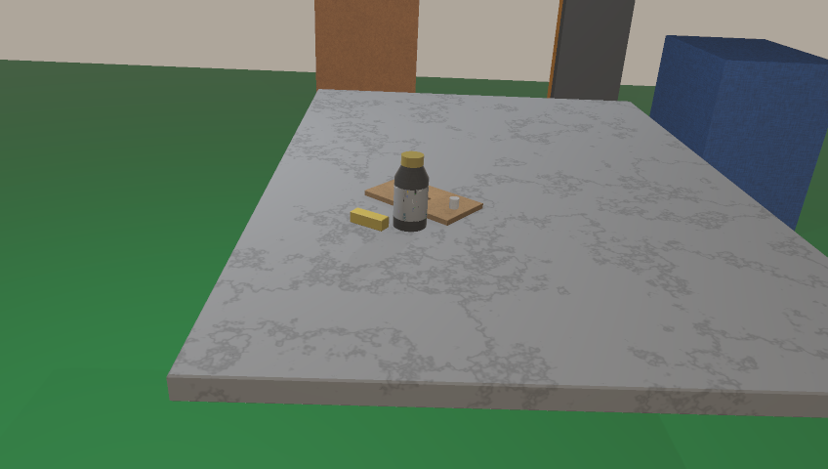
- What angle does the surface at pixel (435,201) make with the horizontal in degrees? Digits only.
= 0
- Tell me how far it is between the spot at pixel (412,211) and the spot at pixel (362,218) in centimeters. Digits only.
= 7.0
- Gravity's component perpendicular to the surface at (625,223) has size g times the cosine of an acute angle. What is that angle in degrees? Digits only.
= 0
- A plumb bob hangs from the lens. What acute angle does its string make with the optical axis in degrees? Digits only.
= 65
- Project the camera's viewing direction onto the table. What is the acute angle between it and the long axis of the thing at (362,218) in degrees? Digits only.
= 60
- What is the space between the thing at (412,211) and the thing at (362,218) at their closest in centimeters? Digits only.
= 0.7
